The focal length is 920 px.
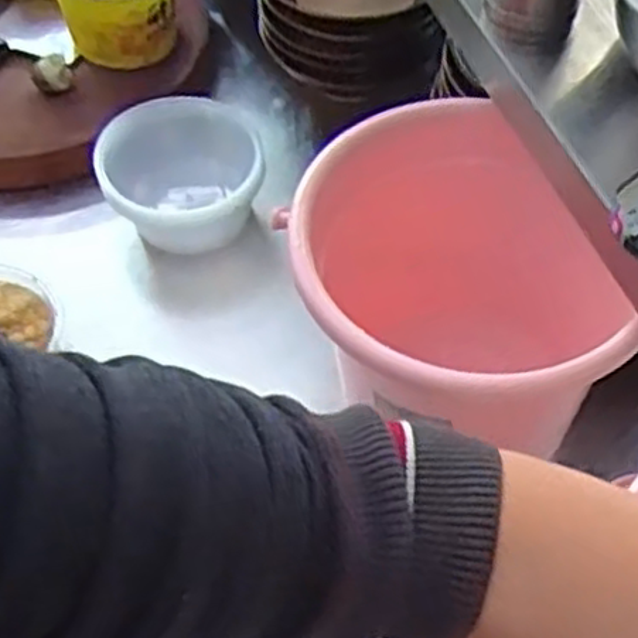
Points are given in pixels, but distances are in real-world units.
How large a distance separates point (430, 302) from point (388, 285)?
0.119ft

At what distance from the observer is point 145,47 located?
96.8 cm

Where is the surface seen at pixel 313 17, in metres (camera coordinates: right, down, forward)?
(-0.003, -0.280, 0.901)

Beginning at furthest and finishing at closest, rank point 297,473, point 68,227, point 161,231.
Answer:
point 68,227
point 161,231
point 297,473

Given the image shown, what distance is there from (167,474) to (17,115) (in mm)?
791

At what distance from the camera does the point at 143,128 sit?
3.118 feet

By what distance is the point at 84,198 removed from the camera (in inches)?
37.23

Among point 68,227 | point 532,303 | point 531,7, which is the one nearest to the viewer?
point 531,7

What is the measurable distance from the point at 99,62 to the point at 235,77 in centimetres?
13.9

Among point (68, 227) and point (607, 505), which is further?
point (68, 227)

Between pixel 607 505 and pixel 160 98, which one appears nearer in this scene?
pixel 607 505

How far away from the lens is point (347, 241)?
0.72 m

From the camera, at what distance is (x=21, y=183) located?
940 millimetres

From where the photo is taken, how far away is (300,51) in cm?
92.3

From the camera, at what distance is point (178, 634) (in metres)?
0.23

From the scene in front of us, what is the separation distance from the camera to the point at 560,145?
0.66m

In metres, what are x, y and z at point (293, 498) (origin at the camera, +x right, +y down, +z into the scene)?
(-0.007, 0.048, 0.245)

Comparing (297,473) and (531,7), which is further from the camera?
(531,7)

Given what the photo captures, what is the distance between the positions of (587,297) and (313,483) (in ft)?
1.61

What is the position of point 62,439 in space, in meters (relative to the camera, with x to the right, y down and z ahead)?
(-0.057, 0.028, 0.214)

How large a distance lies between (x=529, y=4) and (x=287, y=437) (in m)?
0.44

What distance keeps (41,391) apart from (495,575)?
139 mm

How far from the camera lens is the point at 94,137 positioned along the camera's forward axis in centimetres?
90.0
